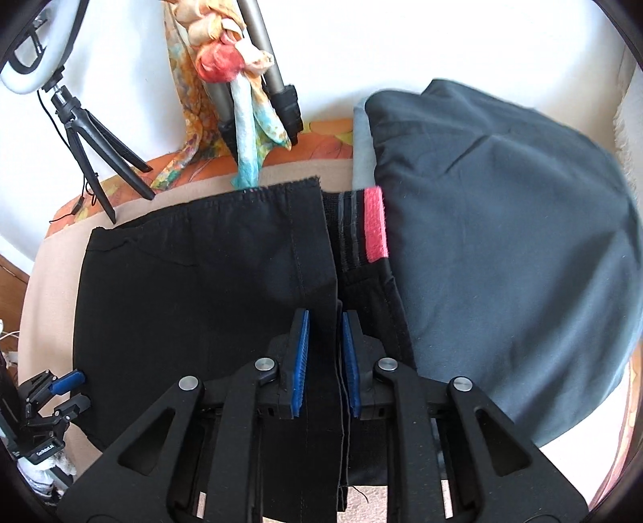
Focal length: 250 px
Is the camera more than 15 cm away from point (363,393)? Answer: no
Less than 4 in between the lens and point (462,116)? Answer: no
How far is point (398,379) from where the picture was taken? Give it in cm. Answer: It's 6.8 cm away.
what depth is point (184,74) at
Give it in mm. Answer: Point (184,74) sits about 168 mm away.
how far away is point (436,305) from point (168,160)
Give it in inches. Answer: It's about 15.1 in.
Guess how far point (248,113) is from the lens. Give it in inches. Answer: Roughly 6.5 in from the viewpoint.
